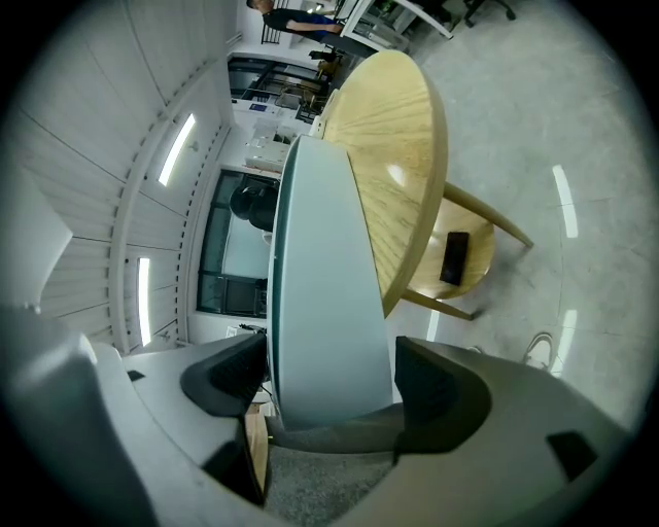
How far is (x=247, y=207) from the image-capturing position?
938 mm

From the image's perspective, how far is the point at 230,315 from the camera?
141.77 inches

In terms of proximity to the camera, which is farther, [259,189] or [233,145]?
[233,145]

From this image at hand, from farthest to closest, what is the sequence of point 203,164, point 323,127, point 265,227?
1. point 203,164
2. point 265,227
3. point 323,127

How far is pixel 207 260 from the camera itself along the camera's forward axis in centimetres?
353.0

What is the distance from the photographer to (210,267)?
356.0 cm

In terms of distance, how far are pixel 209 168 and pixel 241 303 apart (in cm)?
367.9

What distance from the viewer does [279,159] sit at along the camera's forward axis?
327.6 centimetres

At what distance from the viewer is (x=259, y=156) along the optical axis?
10.219 ft

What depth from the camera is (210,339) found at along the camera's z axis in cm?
327.4

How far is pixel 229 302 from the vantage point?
3720 mm

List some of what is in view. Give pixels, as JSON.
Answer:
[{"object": "dark block", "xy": [454, 256]}, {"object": "folder", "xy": [323, 299]}]

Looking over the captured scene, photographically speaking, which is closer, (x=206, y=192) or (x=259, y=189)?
(x=259, y=189)

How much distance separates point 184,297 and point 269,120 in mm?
5046

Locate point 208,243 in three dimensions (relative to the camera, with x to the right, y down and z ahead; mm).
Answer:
(-3098, -479, 3531)

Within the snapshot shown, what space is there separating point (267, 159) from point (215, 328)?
4.45 m

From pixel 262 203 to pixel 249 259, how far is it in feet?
11.10

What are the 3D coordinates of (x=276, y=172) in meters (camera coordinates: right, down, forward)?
(-1.244, -2.259, 3.524)
